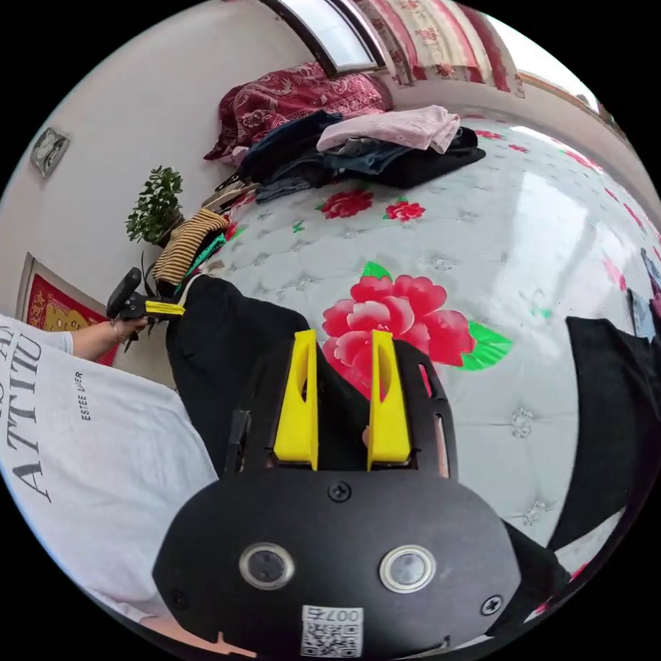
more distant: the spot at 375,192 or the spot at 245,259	the spot at 245,259
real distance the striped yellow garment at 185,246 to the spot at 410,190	778 mm
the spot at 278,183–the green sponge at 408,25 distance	not visible
